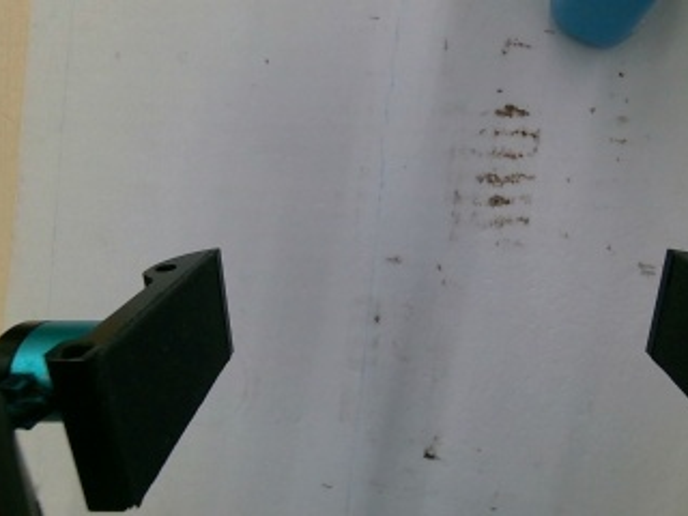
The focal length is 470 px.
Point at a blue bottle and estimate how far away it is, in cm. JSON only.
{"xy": [598, 22], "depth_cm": 20.3}
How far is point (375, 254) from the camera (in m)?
0.24
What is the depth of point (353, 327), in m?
0.24
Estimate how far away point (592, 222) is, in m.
0.23
